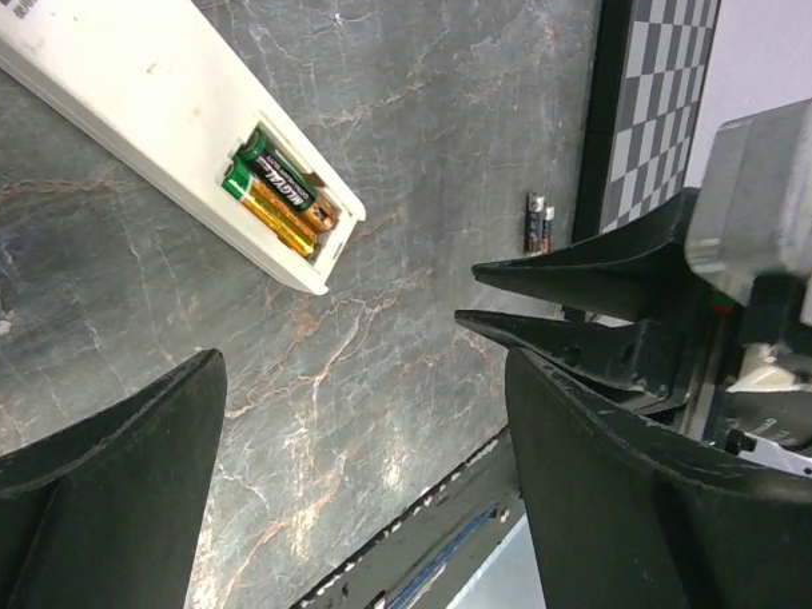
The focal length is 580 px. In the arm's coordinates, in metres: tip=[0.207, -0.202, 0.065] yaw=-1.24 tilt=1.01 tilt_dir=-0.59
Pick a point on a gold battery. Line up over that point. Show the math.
Gold battery: at (246, 187)
Going straight down, the gripper lands at: (217, 311)
Offset right in the picture ≈ -0.001 m
Offset up in the picture ≈ 0.041 m
Picture right, in the arm's axes = (cos(yaw), sin(yaw)) = (cos(-1.24), sin(-1.24)) = (0.325, -0.946)
Picture up, in the arm's axes = (-sin(yaw), cos(yaw)) = (0.946, 0.325)
Move = offset right × picture right + offset up × picture up = -0.001 × (0.325, -0.946) + 0.041 × (0.946, 0.325) = (0.038, 0.014) m
Goal = tip + move = (0.207, -0.202) + (0.038, 0.014) = (0.245, -0.188) m
Distance to move = √(0.038² + 0.014²) = 0.040 m
Lined up already (within 0.02 m)? 0.040 ≥ 0.02, so no
